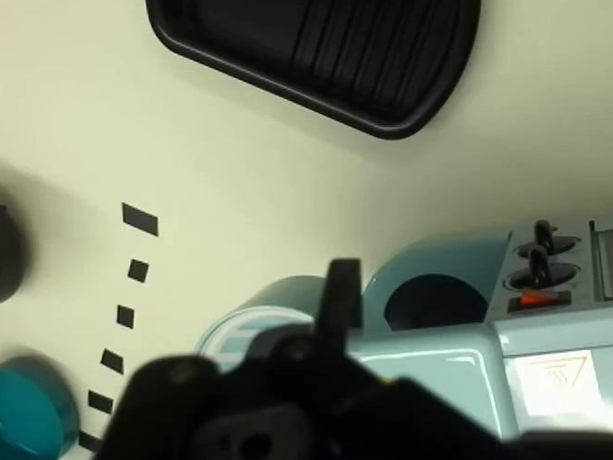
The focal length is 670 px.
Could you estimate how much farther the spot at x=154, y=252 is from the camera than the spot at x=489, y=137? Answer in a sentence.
Relative to the camera, the spot at x=154, y=252 is deeper than the spot at x=489, y=137 by 143 mm.

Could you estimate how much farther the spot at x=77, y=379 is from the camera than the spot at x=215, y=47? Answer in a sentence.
Relative to the camera, the spot at x=77, y=379 is deeper than the spot at x=215, y=47 by 168 mm.

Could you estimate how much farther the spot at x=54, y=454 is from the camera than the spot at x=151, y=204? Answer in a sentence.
Relative to the camera, the spot at x=54, y=454 is deeper than the spot at x=151, y=204 by 98 mm.

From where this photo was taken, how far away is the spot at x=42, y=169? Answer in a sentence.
Seen from the camera, the spot at x=42, y=169 lies at a depth of 649 mm.

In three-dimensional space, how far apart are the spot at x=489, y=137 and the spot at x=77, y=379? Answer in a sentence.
The straight-line distance between the spot at x=489, y=137 and the spot at x=77, y=379 is 468 mm.

